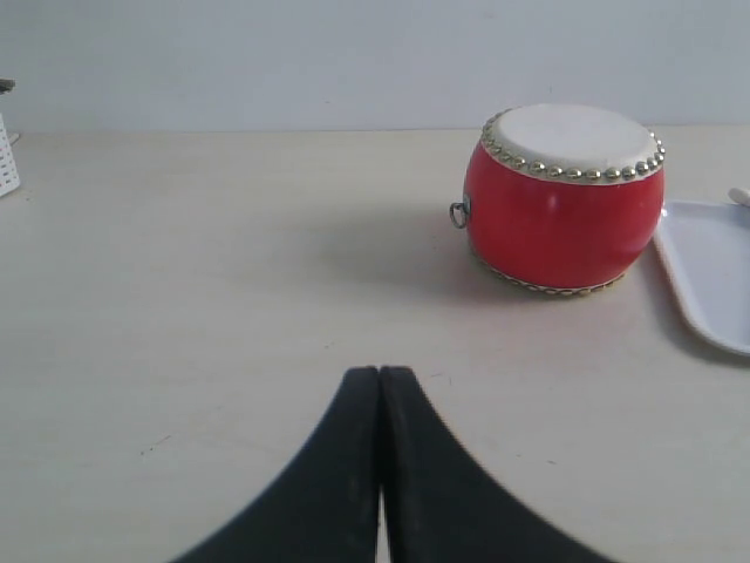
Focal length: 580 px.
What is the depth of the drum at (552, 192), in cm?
39.7
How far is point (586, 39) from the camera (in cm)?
61.0
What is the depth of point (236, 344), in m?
0.374
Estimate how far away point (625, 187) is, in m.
0.367
